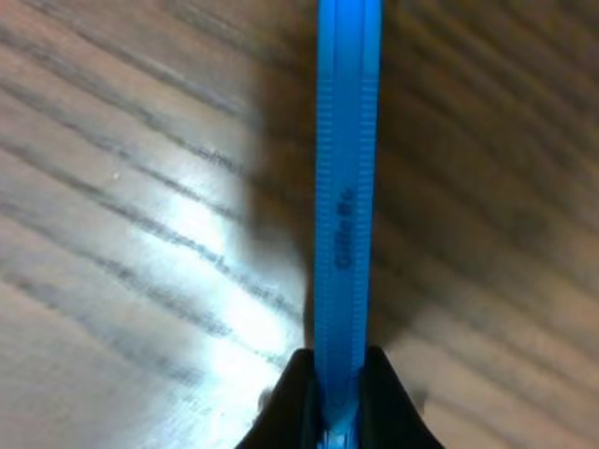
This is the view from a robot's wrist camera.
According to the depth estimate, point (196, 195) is 3.5 inches from the camera.
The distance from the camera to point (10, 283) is 4.0 inches.
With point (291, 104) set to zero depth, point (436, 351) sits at 0.8 inches.
